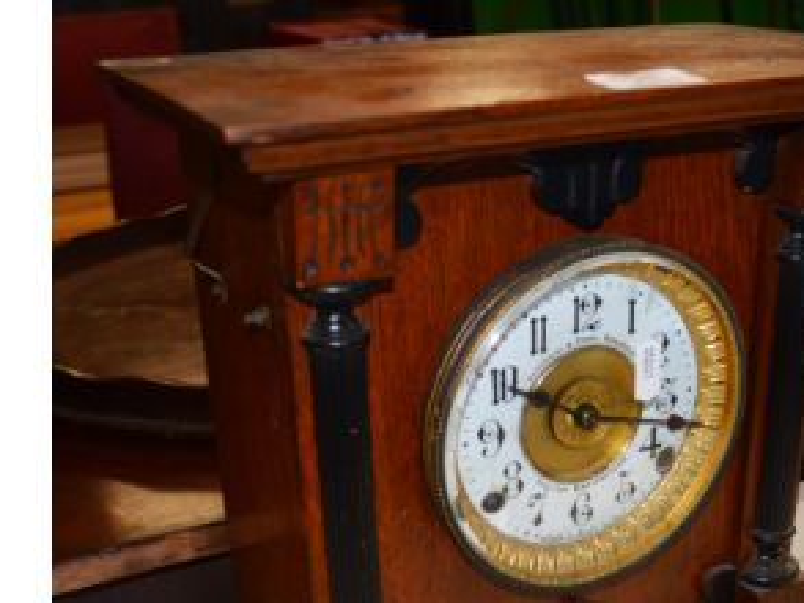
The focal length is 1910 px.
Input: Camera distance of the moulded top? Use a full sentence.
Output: Relative to the camera, the moulded top sits at a depth of 68.5 centimetres.
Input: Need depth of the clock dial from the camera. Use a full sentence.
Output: The camera is separated from the clock dial by 76.0 centimetres.
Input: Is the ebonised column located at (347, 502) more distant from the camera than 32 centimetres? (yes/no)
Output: yes
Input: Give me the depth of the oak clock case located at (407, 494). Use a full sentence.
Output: From the lens, the oak clock case located at (407, 494) is about 74.7 centimetres away.
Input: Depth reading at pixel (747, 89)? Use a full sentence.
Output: From the viewpoint of this photo, pixel (747, 89) is 70.7 centimetres away.
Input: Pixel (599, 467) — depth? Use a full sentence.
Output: By my estimate, pixel (599, 467) is 78.1 centimetres from the camera.
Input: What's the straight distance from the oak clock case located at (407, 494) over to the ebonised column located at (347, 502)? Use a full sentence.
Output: The vector from the oak clock case located at (407, 494) to the ebonised column located at (347, 502) has a length of 3.8 centimetres.
